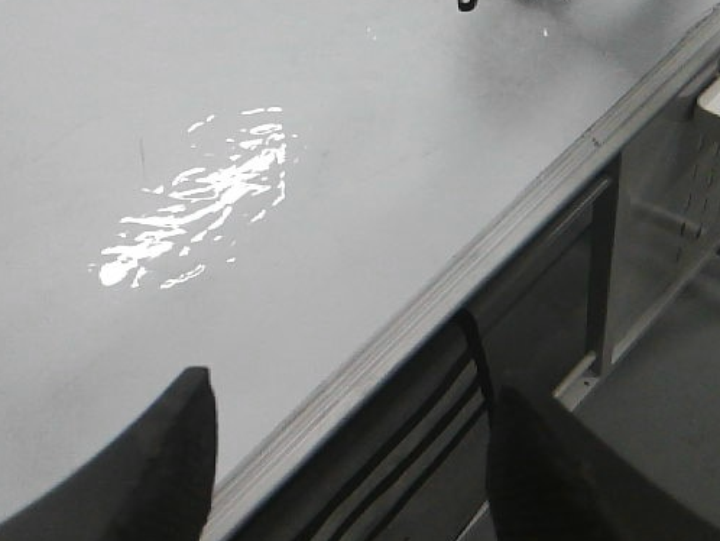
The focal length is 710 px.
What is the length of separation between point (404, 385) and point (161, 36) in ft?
0.837

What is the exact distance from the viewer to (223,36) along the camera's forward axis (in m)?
0.293

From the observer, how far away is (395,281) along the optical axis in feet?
1.097

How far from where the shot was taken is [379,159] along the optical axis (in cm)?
32.8

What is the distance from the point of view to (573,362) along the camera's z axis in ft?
2.349

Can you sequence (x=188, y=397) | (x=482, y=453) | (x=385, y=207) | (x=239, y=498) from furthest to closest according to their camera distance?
(x=482, y=453) → (x=385, y=207) → (x=239, y=498) → (x=188, y=397)

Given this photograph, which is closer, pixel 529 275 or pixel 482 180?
pixel 482 180

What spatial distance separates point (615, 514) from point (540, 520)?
0.018 m

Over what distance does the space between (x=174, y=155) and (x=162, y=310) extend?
0.063 meters

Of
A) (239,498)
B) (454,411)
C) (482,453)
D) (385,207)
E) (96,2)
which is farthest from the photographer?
(482,453)

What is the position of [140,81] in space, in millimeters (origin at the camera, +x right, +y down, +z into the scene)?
(-87, -75, 280)

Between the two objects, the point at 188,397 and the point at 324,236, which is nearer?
the point at 188,397

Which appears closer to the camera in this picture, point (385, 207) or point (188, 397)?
point (188, 397)

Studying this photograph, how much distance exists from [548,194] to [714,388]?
93.7cm

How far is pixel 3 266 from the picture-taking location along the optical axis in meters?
0.263

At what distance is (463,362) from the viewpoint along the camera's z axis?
0.481 meters

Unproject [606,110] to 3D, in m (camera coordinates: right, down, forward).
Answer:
(0.132, -0.086, 0.379)

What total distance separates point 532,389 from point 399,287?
22.9cm

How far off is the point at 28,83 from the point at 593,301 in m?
0.514

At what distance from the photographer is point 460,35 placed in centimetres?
34.2

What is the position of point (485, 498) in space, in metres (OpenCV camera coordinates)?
(0.113, 0.205, 0.667)

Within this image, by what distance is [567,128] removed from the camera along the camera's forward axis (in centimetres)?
37.0

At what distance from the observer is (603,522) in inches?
2.95
